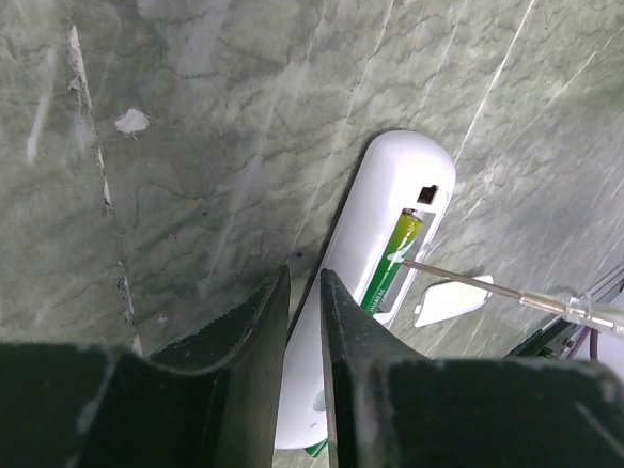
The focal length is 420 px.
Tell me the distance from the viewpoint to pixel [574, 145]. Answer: 10.3 inches
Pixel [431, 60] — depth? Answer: 5.8 inches
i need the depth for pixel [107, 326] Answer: 4.7 inches
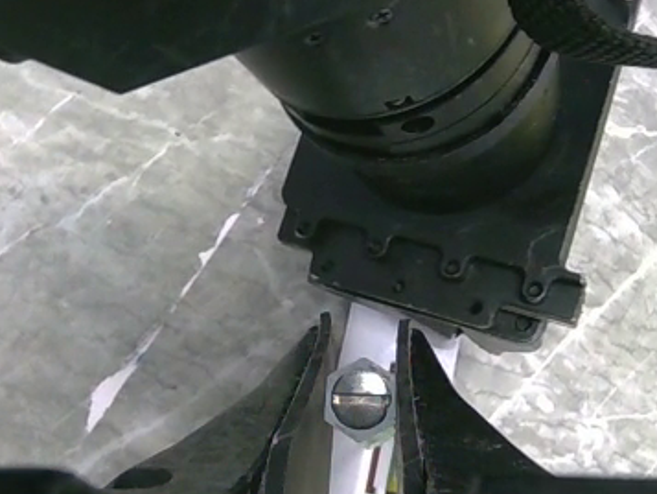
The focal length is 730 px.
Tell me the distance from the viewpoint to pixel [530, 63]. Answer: 5.2 inches
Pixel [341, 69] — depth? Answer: 4.1 inches
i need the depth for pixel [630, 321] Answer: 13.2 inches
